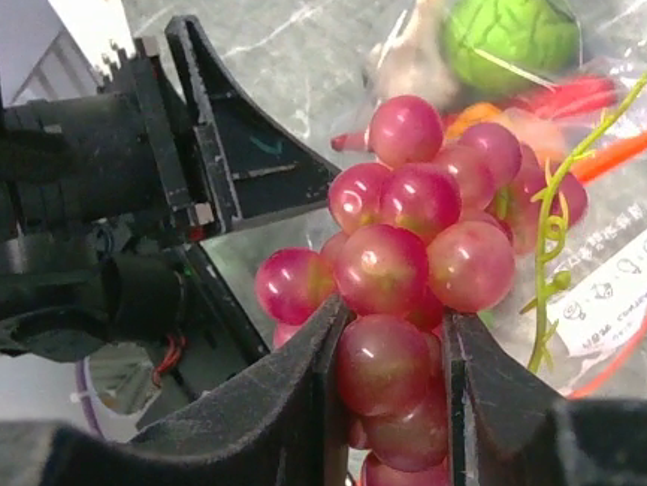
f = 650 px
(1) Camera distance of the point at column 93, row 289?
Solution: about 40.2 cm
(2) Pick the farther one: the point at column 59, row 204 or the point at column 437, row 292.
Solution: the point at column 59, row 204
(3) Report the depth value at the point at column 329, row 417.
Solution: about 10.7 cm
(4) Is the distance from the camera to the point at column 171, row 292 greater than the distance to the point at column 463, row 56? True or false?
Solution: true
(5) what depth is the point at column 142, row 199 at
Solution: about 31.0 cm
